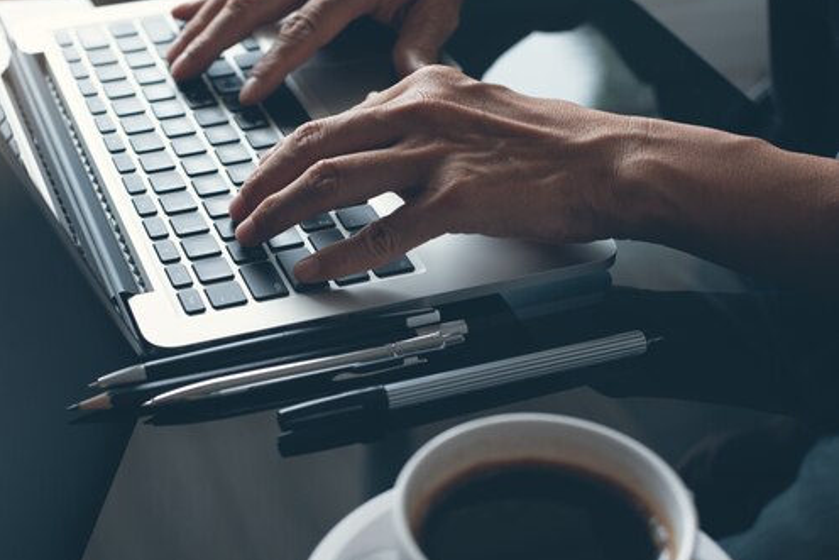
Estimate the black pen at (457, 381)'s real width, not how big it looks in the image. (in m) Round it.
Answer: 0.01 m
Next: overall length of the black pen at (457, 381). (in m) Round it.
Answer: 0.14 m
Tell me how far into the scene the laptop keyboard at (198, 164) sits, measured from the camera. (in m) Round it.
Answer: 0.81 m
Checking: how far is the black coffee at (542, 538) from my camera right now in m? Round it.
Answer: 0.56 m
